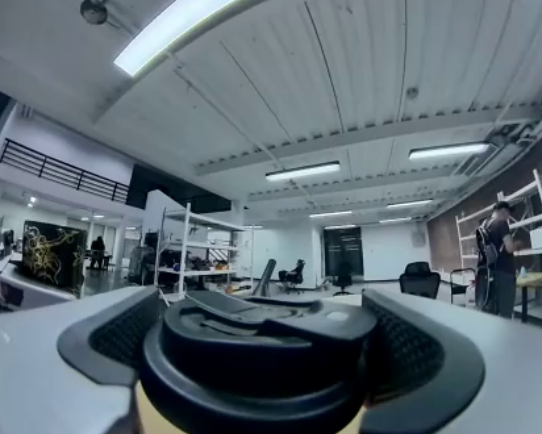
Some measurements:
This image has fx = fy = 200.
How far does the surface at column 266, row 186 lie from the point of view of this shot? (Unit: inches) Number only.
170.0

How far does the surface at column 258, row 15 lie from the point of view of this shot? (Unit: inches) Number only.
34.4

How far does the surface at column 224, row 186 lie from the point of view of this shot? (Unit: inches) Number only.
164.2

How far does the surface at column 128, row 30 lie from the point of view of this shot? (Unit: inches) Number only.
36.4

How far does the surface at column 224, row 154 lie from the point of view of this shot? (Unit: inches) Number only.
117.9

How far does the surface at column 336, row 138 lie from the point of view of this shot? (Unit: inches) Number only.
94.4

